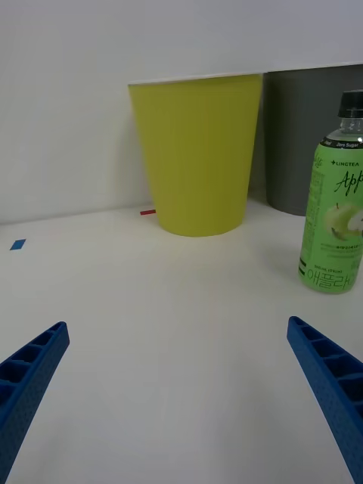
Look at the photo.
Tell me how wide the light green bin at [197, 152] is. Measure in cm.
16.7 cm
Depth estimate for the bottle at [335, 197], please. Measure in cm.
28.4 cm
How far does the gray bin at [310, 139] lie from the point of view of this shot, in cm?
44.7 cm
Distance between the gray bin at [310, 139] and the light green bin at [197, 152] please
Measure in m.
0.181 m
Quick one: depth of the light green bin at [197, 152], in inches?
16.0 in
